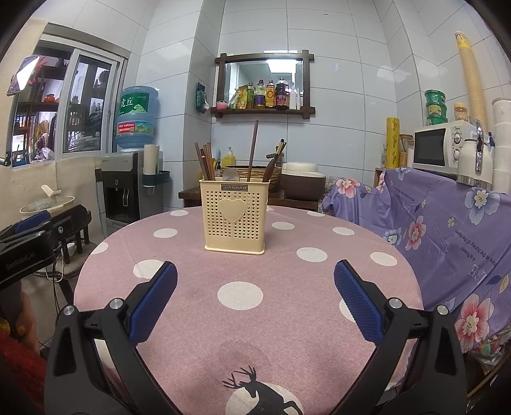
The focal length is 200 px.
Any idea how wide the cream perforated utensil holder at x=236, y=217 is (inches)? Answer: Just about 5.1 in.
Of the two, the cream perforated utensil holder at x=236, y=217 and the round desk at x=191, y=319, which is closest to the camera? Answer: The round desk, by the look of it.
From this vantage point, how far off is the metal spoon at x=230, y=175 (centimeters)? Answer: 40.6 cm, roughly.
